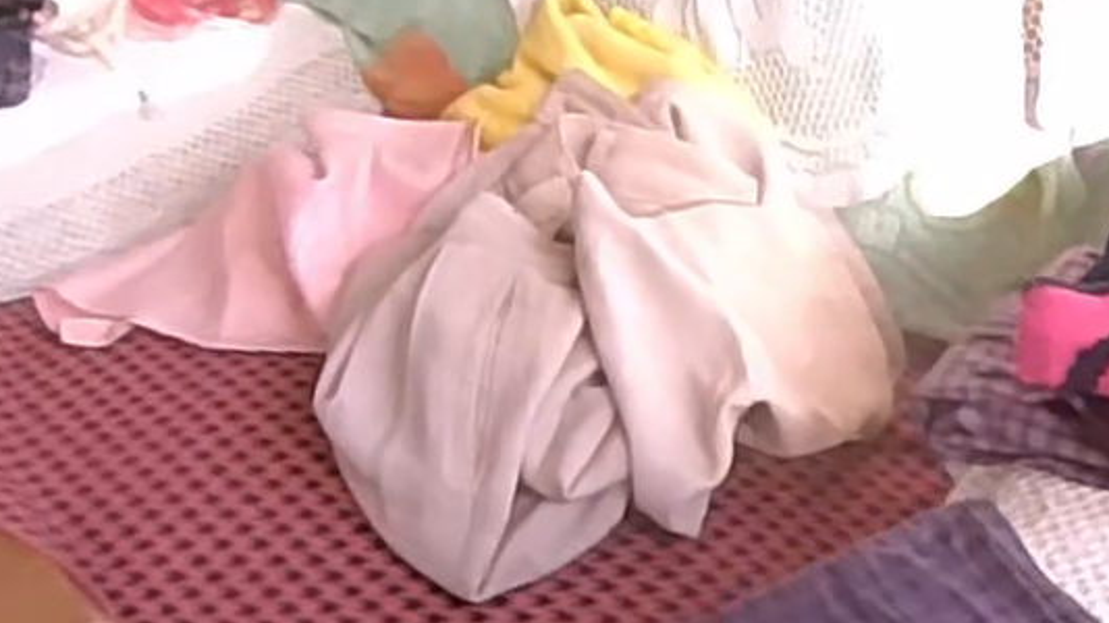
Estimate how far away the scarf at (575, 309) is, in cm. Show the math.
Edge pixels: (352, 497), (833, 216)
Actual span ≈ 31.9 cm
Span in pixels = sqrt((833 - 352)^2 + (497 - 216)^2) = 557 px
Focal length ≈ 1480 px
Distance from the camera = focal length * actual span / span in pixels = 1480 * 31.9 / 557 = 84.8 cm
